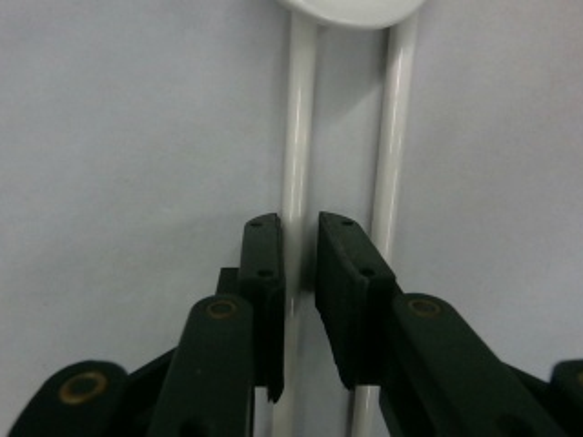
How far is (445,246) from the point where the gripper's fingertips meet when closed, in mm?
42

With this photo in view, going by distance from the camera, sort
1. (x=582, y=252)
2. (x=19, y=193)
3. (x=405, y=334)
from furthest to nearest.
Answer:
(x=582, y=252) > (x=19, y=193) > (x=405, y=334)

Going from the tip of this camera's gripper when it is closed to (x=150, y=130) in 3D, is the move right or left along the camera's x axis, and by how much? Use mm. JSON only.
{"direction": "left", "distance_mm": 40}

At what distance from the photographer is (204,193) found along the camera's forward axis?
0.105 meters

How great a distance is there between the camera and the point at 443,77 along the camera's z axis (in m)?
0.113

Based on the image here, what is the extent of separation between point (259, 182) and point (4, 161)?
6.7 centimetres

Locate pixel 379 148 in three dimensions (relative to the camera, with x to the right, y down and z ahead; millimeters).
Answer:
(24, -19, 111)

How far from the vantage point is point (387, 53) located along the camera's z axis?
0.110 meters

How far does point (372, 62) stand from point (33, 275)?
10.8cm

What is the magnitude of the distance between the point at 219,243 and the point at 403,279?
0.053 meters

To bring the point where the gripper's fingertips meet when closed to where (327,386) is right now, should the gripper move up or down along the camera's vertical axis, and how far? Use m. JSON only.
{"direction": "down", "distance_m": 0.040}

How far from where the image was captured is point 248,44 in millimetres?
105

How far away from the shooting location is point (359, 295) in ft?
0.229

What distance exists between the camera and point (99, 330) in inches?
4.06

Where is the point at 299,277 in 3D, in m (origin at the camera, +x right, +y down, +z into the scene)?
(0.002, 0.015, 0.098)

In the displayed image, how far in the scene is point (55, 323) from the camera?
0.101m

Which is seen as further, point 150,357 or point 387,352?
point 150,357

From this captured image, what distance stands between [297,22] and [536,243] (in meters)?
0.093

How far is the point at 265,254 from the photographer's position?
7.8 centimetres

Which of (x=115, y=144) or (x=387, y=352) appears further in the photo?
(x=115, y=144)

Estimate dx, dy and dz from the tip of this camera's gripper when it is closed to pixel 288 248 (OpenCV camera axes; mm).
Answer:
(-3, 0, -17)

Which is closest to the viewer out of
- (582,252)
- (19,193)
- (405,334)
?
(405,334)

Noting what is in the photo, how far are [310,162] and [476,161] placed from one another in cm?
4.8

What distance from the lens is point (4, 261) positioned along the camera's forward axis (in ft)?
0.324

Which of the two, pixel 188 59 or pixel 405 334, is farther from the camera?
pixel 188 59

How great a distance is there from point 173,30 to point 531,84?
10.1 cm

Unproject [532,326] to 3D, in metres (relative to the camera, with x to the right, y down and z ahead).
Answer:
(0.071, 0.032, 0.121)
